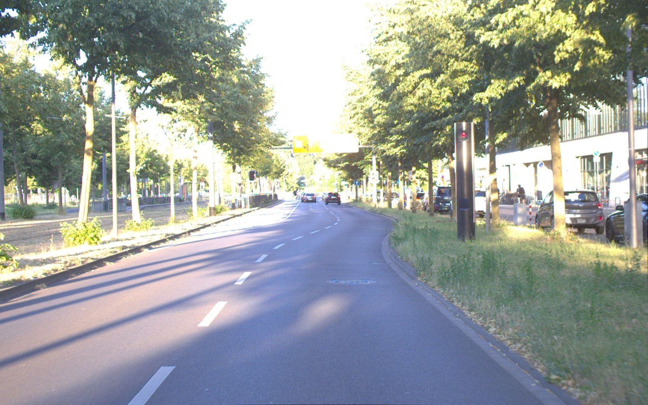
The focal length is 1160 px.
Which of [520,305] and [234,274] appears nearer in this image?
[520,305]

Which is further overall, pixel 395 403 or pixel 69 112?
pixel 69 112

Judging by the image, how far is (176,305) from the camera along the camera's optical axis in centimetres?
1619

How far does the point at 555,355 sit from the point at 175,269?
47.7 feet

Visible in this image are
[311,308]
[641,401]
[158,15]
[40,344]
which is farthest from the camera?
[158,15]

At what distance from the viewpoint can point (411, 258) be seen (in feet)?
82.1

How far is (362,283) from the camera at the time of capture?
20454 mm

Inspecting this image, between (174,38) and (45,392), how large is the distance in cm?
2008

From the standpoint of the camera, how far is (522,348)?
1077 cm

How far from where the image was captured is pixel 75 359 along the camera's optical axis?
11007mm

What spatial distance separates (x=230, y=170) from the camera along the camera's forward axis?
259 feet

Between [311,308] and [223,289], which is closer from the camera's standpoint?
[311,308]

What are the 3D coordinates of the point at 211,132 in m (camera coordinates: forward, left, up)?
(58.99, 5.61, 3.35)

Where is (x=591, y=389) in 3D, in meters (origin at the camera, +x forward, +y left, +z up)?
(8.32, -1.94, -1.36)

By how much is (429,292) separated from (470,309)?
381 cm

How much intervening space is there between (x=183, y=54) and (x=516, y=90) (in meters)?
8.68

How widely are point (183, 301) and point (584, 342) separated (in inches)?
297

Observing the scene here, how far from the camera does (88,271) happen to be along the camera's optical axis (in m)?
21.4

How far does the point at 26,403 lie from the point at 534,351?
4.50m

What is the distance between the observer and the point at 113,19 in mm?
27890

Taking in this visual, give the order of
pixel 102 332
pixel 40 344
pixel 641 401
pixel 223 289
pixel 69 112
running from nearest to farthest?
1. pixel 641 401
2. pixel 40 344
3. pixel 102 332
4. pixel 223 289
5. pixel 69 112

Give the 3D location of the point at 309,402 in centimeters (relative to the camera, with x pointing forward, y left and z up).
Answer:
(855, 9, -150)

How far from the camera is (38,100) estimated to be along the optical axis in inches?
2600
